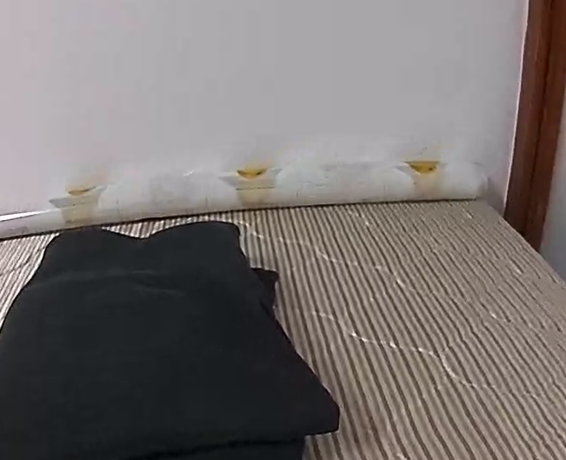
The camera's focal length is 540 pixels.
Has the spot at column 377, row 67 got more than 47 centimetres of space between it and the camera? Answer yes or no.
Yes
